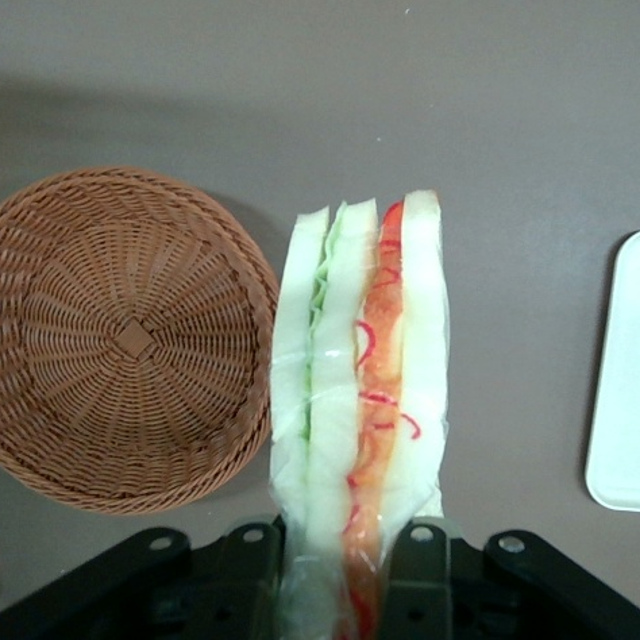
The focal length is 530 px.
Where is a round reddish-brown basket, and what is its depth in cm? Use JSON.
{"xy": [110, 336], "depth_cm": 46.9}
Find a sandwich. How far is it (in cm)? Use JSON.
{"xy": [361, 398], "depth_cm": 12.6}
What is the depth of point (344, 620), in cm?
10.7
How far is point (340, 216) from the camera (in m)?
0.152
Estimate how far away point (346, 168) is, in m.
0.472
